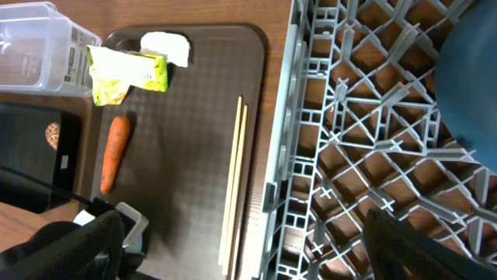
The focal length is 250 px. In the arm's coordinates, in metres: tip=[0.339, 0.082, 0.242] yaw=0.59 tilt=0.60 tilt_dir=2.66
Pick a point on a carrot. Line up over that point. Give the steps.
Carrot: pixel (121, 125)
Spot straight below the gripper: (305, 181)
Error right in the picture ≈ -0.285 m
Error up in the picture ≈ 0.080 m
Picture right, in the arm's axes = (cos(yaw), sin(yaw)) = (cos(0.59), sin(0.59)) = (0.831, 0.556)
Picture up, in the arm's axes = (-sin(yaw), cos(yaw)) = (-0.556, 0.831)
Move = error right × picture right + error up × picture up = -0.285 × (0.831, 0.556) + 0.080 × (-0.556, 0.831) = (-0.281, -0.092) m
Target = tip + move = (0.339, 0.082) + (-0.281, -0.092) = (0.058, -0.010) m
Length of the move = √((-0.281)² + (-0.092)²) = 0.296 m
Already lined up (within 0.02 m)? 0.296 ≥ 0.02, so no
